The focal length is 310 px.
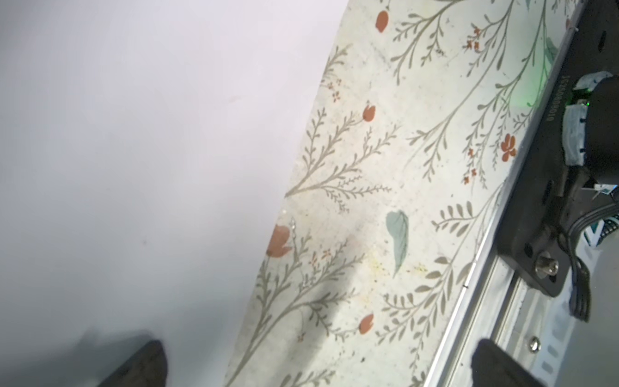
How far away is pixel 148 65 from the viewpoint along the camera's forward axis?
91mm

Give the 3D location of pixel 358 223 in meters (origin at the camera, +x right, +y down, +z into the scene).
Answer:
(0.021, 0.011, 0.131)

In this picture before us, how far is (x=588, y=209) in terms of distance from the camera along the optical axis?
0.207 metres

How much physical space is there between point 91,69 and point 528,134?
215mm

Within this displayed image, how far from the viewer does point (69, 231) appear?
8.6 cm

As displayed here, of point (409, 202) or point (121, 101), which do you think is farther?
point (409, 202)

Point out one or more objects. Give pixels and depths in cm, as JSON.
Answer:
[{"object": "skewed sheet", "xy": [64, 143], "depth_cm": 8.4}, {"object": "counter", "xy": [401, 118], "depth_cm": 13.7}]

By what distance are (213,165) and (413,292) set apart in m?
0.108

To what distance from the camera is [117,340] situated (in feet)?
0.309

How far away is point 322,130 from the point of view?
11.9cm

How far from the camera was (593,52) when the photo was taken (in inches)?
7.64

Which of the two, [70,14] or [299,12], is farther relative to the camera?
[299,12]

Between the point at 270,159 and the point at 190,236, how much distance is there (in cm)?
3.5

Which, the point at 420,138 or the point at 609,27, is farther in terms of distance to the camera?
the point at 609,27

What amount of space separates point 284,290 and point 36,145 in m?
0.085

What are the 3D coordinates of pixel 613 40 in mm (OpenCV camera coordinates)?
(210, -99, 206)

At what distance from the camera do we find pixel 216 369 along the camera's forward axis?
109mm

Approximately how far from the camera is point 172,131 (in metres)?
0.096
